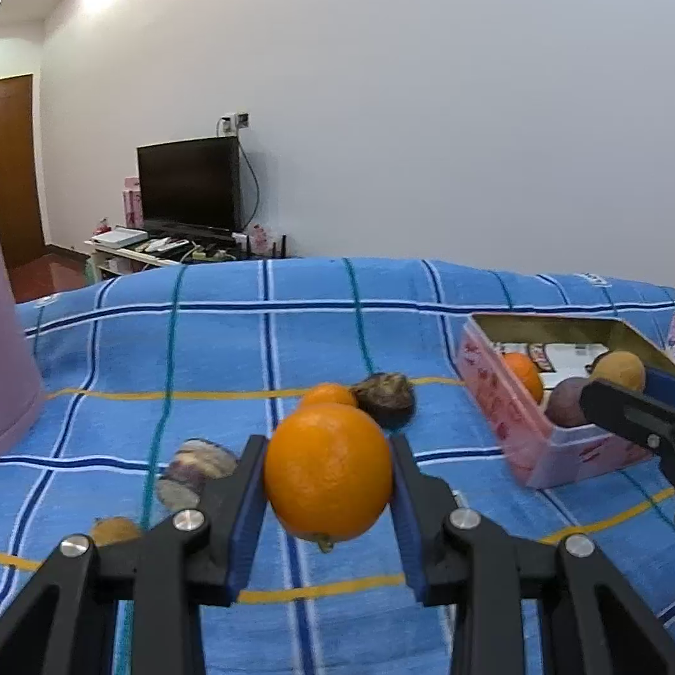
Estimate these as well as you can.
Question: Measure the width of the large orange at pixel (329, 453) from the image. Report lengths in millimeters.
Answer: About 35mm

